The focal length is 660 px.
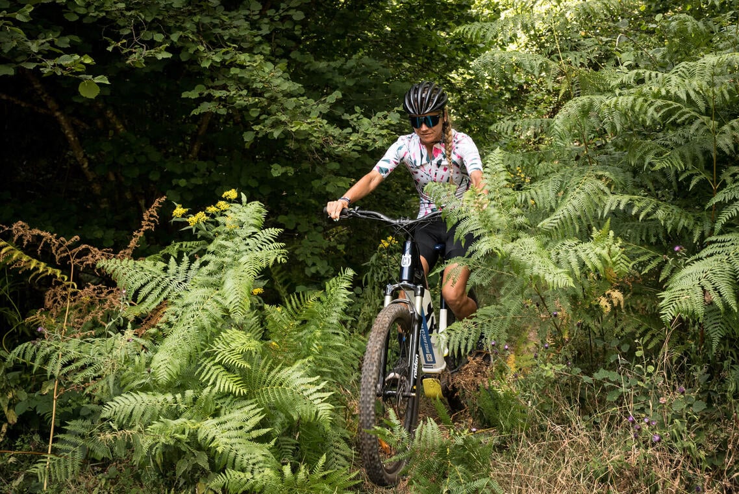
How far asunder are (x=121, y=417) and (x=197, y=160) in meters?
2.92

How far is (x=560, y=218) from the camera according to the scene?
3.54 metres

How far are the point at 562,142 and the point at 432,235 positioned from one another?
1.01m

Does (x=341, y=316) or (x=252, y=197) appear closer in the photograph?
(x=341, y=316)

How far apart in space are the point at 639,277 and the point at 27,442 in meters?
3.68

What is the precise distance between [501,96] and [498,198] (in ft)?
12.4

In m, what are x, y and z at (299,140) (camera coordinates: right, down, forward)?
(-0.58, -0.88, 5.45)

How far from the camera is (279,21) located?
5930 millimetres

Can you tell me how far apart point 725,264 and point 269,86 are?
3313 mm

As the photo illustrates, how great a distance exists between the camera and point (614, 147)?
426 cm

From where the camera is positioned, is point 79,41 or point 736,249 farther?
point 79,41

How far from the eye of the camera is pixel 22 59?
4172 mm

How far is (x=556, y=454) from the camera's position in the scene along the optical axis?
3.42 m

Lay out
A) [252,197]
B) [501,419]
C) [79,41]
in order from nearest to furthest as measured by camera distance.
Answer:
[501,419], [79,41], [252,197]

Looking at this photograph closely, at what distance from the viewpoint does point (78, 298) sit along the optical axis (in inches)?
153

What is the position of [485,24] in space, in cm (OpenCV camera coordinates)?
(78, -150, 445)

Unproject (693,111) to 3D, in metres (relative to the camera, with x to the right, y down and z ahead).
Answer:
(1.72, -0.72, 3.50)

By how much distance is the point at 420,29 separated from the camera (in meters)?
6.65

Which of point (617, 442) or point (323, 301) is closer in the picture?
point (617, 442)

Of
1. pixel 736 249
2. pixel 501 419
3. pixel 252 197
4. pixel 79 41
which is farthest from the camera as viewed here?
pixel 252 197

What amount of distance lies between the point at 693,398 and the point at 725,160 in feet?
4.42

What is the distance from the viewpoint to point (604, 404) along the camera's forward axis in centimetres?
373

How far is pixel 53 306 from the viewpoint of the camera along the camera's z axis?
3.94 metres
